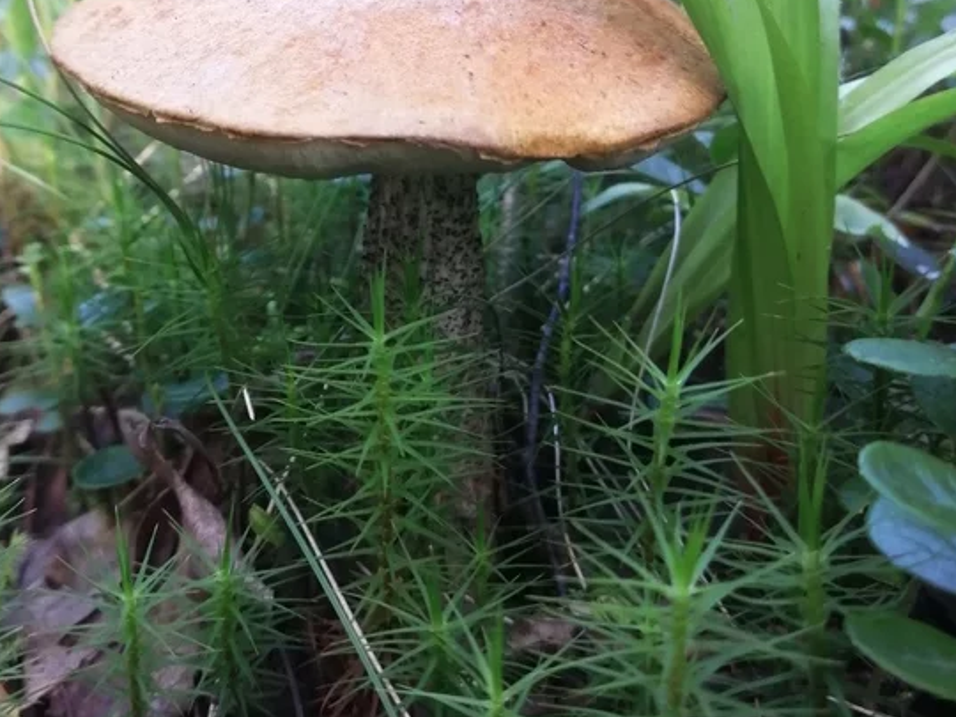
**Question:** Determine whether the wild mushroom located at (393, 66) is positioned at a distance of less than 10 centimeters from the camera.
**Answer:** No.

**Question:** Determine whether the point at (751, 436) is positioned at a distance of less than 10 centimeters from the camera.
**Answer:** No.

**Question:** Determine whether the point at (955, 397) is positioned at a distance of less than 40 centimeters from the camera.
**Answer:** Yes.

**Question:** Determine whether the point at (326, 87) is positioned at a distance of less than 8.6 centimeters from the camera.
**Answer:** No.

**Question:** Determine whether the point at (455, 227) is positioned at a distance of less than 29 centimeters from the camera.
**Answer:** Yes.

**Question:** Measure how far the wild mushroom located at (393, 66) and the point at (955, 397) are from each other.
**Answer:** 3.4 inches.

